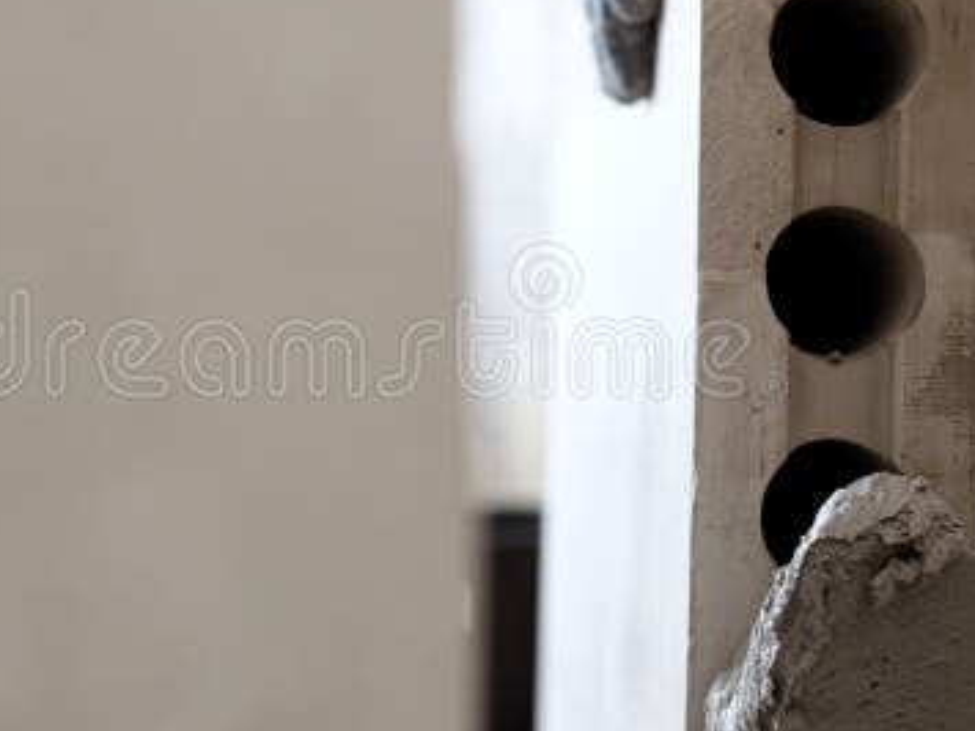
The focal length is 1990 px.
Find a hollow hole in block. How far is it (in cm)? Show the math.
Position in the image: (847, 50)
Edges: (770, 59), (921, 39)
Size in pixels = sqrt((921 - 770)**2 + (59 - 39)**2) = 152 px
Real size ~ 4.2 cm
Distance from the camera = focal length * real size / size in pixels = 1990 * 4.2 / 152 = 55.0 cm
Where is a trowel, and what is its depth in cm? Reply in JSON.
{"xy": [913, 680], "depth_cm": 47.5}
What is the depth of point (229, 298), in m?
0.50
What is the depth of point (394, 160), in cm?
51.4
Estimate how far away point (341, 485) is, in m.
0.52
